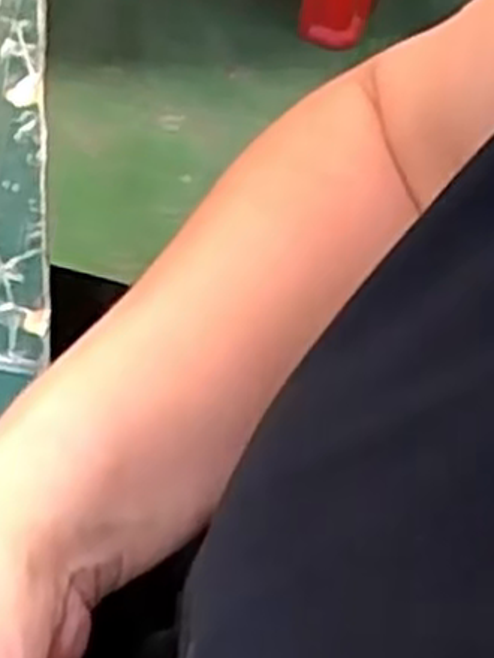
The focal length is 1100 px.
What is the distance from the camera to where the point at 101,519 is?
27.2 cm

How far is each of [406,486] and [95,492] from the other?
89 mm

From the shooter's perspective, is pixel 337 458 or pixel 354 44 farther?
pixel 354 44

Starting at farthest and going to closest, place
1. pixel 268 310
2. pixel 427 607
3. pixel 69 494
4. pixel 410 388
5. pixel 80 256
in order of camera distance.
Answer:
1. pixel 80 256
2. pixel 268 310
3. pixel 69 494
4. pixel 410 388
5. pixel 427 607

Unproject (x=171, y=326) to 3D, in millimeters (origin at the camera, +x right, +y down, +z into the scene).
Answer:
(-21, -1, 305)

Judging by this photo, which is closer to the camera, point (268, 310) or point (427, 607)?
point (427, 607)

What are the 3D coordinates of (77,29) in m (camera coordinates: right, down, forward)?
(-0.228, -0.401, 1.428)

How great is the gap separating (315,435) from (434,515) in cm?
4.0

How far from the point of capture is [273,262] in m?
0.322

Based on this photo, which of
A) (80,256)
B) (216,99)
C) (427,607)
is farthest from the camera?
(216,99)

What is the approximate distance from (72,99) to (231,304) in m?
1.140

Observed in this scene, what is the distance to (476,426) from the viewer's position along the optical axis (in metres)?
0.203

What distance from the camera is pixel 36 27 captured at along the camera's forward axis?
460 mm

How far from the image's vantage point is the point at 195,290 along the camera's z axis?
314 millimetres

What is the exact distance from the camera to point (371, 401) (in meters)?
0.227

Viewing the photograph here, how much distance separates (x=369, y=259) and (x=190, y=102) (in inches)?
45.78

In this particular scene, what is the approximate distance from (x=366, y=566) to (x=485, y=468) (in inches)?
1.15

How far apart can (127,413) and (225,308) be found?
45mm

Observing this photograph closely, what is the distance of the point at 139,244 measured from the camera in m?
1.317

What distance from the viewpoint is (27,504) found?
0.838 ft

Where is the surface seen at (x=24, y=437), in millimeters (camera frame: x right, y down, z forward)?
(-54, 26, 271)

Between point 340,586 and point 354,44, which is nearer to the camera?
point 340,586

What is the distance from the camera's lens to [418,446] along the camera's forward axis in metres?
0.211
